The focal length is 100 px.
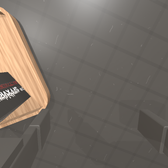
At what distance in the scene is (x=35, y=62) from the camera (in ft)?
0.509

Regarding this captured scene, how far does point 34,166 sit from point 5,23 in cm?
25.4

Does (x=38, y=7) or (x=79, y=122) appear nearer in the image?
(x=38, y=7)

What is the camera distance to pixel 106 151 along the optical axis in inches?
7.85

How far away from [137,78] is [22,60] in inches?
7.33

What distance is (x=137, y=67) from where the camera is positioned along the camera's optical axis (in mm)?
176

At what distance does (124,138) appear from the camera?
0.647 ft

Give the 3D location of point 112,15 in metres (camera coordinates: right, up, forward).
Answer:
(0.042, 0.102, 0.158)

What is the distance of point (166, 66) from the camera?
0.180 meters

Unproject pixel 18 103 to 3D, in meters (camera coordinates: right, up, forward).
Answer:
(-0.086, -0.026, 0.129)

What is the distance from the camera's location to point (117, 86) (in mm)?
179

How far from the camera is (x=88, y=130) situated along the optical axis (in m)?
0.188

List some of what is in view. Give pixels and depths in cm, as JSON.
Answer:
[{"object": "tray", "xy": [3, 54], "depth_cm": 15.0}]

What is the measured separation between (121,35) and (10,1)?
0.562ft

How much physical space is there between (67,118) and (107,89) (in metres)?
0.085

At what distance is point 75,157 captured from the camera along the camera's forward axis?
19.6 cm
